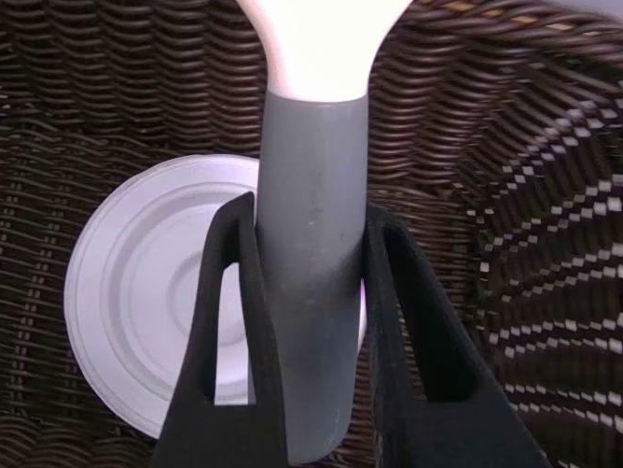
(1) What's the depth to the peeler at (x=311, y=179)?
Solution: The depth is 0.107 m.
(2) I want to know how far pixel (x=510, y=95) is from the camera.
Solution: Its depth is about 0.219 m.
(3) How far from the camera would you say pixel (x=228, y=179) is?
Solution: Approximately 0.222 m.
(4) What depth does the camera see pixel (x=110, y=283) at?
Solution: That's 0.207 m.
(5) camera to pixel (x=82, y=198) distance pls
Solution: I'd say 0.259 m.
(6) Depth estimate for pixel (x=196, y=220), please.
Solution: Around 0.218 m.
